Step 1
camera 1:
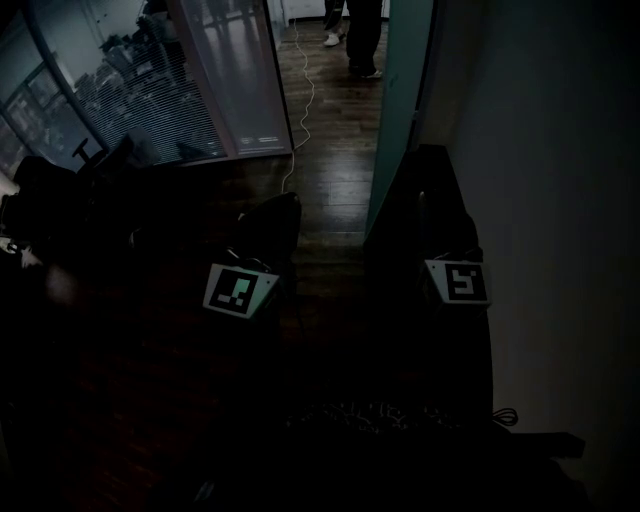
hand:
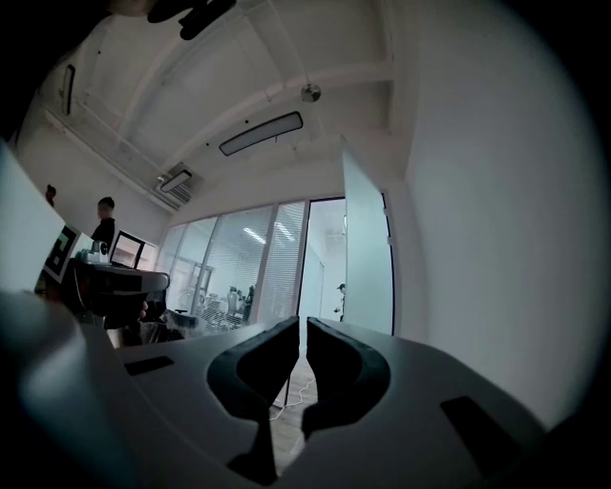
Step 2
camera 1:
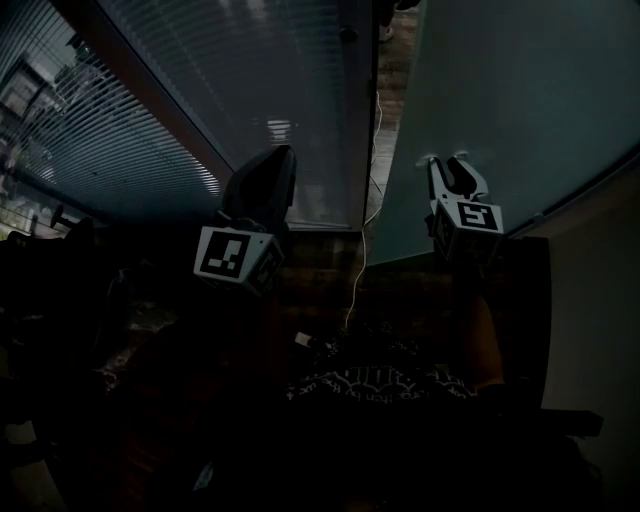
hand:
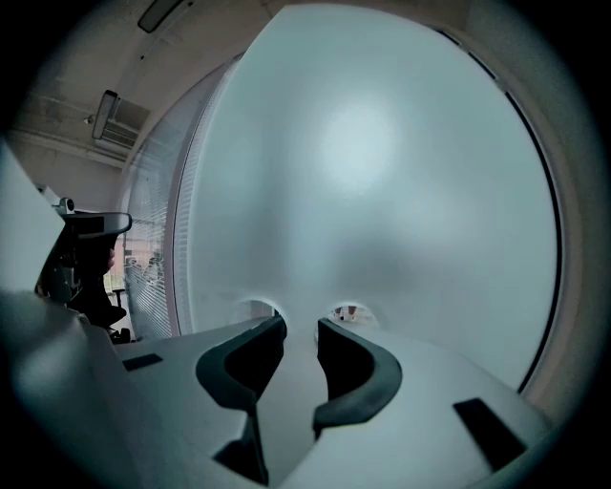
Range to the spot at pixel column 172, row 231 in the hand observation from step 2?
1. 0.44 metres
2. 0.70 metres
1. 0.44 metres

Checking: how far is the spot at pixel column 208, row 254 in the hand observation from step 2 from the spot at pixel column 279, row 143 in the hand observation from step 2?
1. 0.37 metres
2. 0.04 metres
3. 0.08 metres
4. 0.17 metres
1. 0.37 metres

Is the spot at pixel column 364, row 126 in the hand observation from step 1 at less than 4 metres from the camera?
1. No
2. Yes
2. Yes

